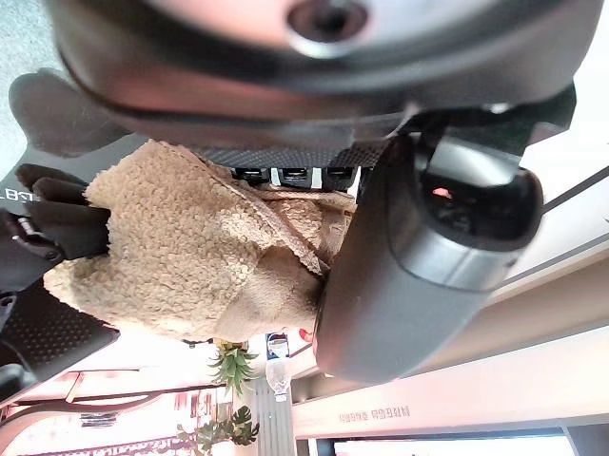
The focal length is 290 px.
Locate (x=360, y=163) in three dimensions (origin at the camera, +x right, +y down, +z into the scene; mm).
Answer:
(12, -23, 83)

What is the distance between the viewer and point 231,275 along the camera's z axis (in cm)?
9.6

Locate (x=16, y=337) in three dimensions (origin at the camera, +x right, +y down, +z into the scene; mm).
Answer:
(-173, 53, 163)

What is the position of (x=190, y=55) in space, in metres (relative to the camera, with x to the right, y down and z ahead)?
(-0.021, -0.030, 0.046)

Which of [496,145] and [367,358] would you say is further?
[367,358]

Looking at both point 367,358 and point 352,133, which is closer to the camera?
point 352,133

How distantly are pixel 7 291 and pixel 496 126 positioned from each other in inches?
7.64

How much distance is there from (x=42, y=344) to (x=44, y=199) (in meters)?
0.089

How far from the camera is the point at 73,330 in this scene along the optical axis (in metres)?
0.175

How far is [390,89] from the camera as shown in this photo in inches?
1.93

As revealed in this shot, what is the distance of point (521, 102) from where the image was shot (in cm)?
5.1

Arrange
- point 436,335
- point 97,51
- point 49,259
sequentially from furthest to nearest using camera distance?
point 49,259 → point 436,335 → point 97,51

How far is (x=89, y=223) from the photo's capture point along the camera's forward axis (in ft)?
0.419

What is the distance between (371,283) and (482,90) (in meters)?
0.045

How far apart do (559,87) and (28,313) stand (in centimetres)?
24.9

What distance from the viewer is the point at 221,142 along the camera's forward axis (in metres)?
0.063

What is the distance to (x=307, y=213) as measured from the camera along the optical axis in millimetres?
104

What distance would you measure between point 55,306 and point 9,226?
0.242 feet

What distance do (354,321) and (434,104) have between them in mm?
60

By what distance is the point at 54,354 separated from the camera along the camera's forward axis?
0.166m

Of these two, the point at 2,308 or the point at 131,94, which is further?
the point at 2,308

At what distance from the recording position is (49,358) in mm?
165

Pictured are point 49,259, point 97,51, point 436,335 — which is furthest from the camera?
point 49,259
